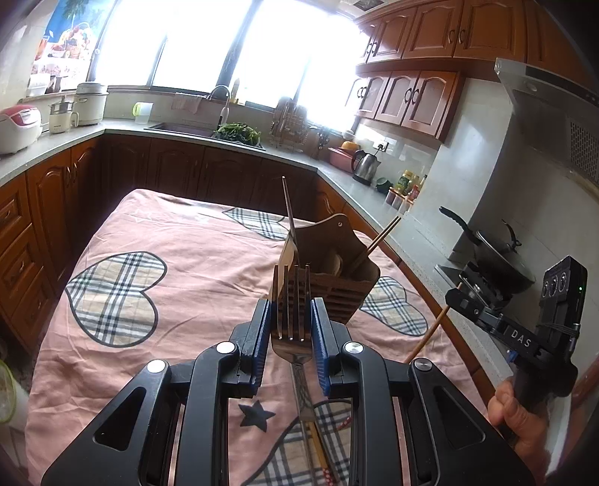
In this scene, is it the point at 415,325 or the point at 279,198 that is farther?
the point at 279,198

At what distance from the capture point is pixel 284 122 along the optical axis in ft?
5.20

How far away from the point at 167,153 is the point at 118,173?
0.38 m

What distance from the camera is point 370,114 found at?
1.42 metres

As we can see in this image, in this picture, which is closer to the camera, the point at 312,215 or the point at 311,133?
the point at 312,215

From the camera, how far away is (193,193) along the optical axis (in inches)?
52.49

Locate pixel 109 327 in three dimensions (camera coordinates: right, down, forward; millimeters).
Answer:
(-257, 116, 220)

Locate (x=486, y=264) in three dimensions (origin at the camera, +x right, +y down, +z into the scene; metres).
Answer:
(0.665, 0.075, 0.623)

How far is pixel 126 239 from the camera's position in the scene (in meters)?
0.37

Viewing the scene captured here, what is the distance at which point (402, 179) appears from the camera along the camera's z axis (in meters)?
1.41

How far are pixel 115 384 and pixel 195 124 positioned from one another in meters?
1.85

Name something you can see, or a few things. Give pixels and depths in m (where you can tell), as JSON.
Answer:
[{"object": "pink cloth", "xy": [186, 232], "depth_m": 0.477}, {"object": "wooden utensil holder", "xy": [337, 284], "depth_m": 0.339}, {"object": "wok", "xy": [498, 258]}, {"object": "metal fork", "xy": [292, 337], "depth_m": 0.114}, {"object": "brown chopstick", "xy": [381, 235], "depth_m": 0.383}, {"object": "dark chopstick", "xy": [288, 201]}]

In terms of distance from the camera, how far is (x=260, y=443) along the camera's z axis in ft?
0.62

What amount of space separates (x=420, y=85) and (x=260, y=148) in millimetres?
1080

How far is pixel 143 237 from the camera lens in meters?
0.40

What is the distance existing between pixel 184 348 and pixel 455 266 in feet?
3.13

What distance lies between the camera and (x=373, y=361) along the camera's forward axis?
6.8 centimetres

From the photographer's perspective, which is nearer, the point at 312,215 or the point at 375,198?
the point at 375,198
